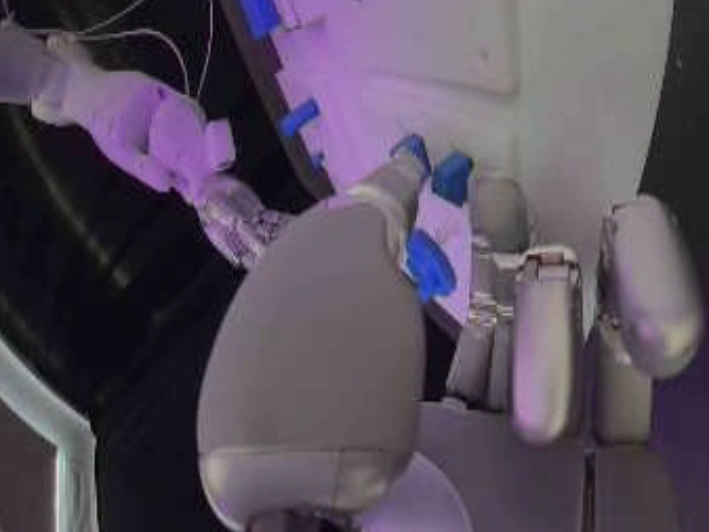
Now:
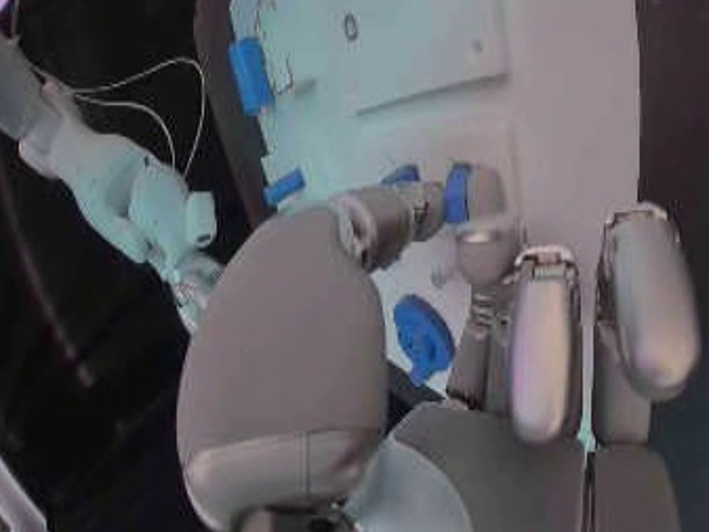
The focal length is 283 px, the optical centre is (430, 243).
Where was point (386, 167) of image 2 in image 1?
[397, 131]
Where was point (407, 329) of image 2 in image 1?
[414, 258]
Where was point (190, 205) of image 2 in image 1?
[208, 134]
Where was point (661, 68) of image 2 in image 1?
[677, 145]
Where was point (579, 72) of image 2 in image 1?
[589, 115]
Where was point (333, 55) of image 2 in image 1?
[339, 7]
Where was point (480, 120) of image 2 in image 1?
[485, 120]
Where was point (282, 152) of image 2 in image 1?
[296, 77]
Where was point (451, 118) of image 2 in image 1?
[457, 107]
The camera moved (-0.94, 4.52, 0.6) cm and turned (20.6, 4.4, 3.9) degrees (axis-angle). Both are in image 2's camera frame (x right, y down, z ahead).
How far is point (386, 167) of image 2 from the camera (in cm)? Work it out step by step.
Same point in image 1: (397, 131)
Lens distortion: too large to triangulate
Depth: about 17.4 cm
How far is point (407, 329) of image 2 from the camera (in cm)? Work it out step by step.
Same point in image 1: (414, 258)
Lens distortion: too large to triangulate
Depth: about 22.0 cm
